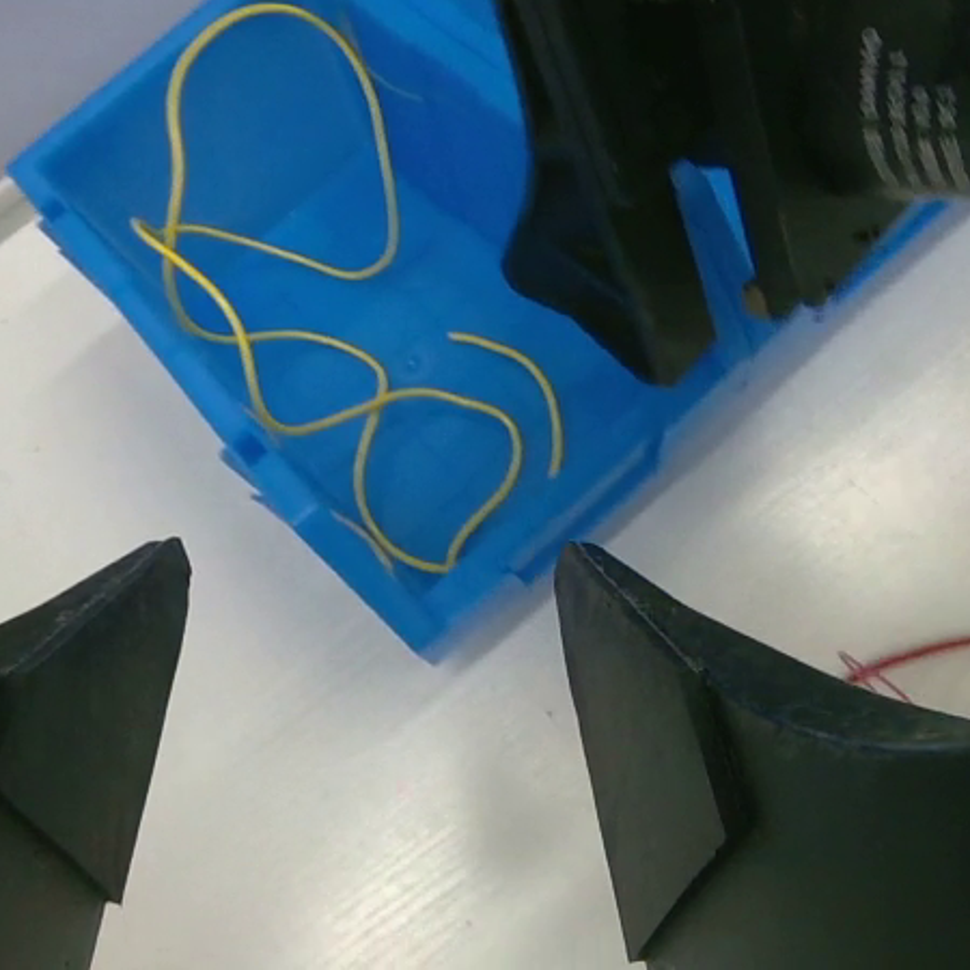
In this image, how far are the gripper's fingertips from the blue plastic bin at (283, 162)?
(A) 11.4 inches (B) 24.9 inches
(A) 11.4 inches
